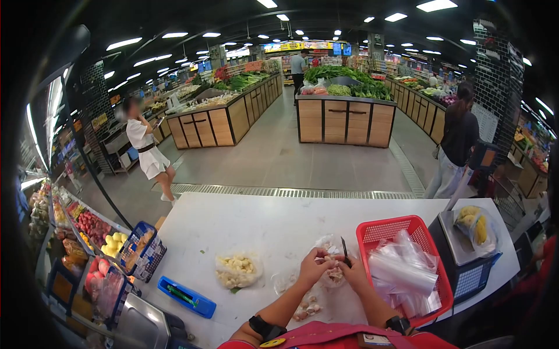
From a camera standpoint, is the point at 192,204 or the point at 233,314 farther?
the point at 192,204

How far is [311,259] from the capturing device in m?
0.42

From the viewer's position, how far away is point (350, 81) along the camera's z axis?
2.59 m

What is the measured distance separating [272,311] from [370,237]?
1.477ft

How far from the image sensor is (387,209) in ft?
2.58

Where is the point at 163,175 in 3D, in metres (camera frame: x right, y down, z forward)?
(-1.451, -0.102, 1.680)

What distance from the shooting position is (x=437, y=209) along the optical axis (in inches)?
28.59

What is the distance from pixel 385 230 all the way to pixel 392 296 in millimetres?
264

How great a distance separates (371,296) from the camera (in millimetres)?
339

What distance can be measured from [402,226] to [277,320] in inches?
23.43

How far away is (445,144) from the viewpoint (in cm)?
112.3

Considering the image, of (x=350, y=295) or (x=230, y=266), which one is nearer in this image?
(x=350, y=295)

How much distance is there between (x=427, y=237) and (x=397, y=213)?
0.861 feet

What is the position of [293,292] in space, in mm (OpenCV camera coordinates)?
(7, 236, 344)

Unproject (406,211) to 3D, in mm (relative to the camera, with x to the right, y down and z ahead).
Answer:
(585, 134, 761)

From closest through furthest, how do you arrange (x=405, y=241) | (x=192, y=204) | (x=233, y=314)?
(x=233, y=314) < (x=405, y=241) < (x=192, y=204)

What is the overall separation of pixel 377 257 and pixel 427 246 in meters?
0.22

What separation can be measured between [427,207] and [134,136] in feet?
7.75

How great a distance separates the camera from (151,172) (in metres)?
1.46

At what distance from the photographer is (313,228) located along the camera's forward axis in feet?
2.37

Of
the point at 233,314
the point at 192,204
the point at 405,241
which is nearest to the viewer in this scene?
the point at 233,314

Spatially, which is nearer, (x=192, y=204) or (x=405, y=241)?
(x=405, y=241)

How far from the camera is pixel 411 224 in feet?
1.92
